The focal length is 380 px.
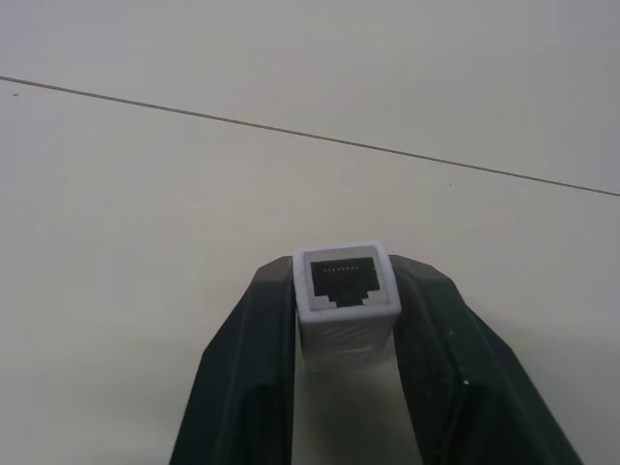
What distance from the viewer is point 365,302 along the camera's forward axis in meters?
0.078

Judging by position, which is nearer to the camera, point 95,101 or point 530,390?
point 530,390

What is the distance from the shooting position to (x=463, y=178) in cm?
14.3

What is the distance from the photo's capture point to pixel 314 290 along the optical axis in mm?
79

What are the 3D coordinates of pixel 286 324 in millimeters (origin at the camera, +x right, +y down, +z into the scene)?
(-4, 15, 65)

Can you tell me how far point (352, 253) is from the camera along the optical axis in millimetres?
85

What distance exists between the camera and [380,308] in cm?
7.7

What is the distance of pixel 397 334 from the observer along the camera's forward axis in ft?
0.268

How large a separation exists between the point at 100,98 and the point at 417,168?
14.0 cm

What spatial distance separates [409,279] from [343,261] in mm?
15

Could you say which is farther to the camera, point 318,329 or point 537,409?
point 318,329

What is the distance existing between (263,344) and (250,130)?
111 mm

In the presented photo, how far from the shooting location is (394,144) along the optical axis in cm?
15.1

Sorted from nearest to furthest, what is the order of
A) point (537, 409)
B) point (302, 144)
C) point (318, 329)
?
point (537, 409) < point (318, 329) < point (302, 144)

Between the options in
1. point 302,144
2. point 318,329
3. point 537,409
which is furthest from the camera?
point 302,144

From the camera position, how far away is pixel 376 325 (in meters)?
0.080

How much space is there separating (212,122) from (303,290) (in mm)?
103

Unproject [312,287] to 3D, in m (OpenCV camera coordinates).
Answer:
(0.000, 0.011, 0.080)

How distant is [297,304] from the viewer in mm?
77

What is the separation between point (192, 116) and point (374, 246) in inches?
4.33

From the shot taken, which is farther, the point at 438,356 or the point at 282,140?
the point at 282,140

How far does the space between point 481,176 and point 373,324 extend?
92mm

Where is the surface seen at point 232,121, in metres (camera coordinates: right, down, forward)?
(-0.032, -0.046, 0.156)
